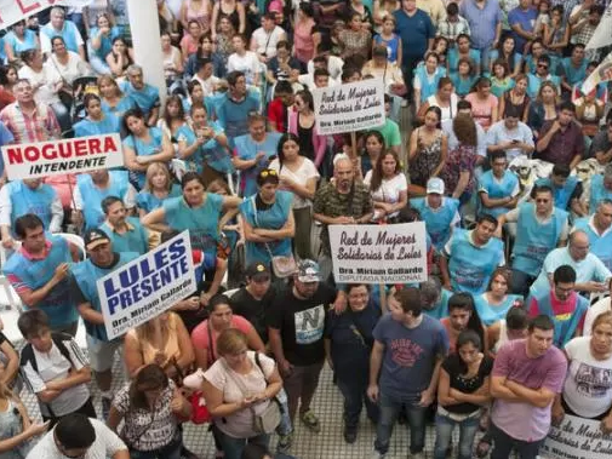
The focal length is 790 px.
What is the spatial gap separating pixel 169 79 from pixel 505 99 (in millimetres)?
4155

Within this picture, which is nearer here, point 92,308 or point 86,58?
point 92,308

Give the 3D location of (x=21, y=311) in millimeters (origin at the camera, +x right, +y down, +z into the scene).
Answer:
(-2241, 664, 6656)

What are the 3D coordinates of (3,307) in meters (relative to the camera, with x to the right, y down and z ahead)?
(-2.40, 0.63, 6.72)

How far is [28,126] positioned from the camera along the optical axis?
8.63m

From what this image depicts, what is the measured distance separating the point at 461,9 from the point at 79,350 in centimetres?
814

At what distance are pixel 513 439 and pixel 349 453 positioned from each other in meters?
1.44

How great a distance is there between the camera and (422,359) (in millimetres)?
5371

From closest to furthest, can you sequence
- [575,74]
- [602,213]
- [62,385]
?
[62,385] < [602,213] < [575,74]

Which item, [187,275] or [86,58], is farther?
[86,58]

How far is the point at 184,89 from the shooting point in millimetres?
9898

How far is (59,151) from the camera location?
22.6 feet

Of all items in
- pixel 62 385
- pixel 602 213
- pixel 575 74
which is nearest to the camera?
pixel 62 385

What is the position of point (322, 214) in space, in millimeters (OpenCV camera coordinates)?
(161, -128, 7099)

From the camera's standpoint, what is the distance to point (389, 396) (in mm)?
5638

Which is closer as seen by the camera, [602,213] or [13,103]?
[602,213]

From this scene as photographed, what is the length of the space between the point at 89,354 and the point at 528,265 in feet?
12.2

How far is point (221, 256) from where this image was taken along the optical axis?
6.92 m

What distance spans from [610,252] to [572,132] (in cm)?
254

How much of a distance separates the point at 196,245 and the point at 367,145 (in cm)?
206

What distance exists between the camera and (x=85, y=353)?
610cm

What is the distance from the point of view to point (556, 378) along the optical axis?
194 inches

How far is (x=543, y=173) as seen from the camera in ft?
26.4
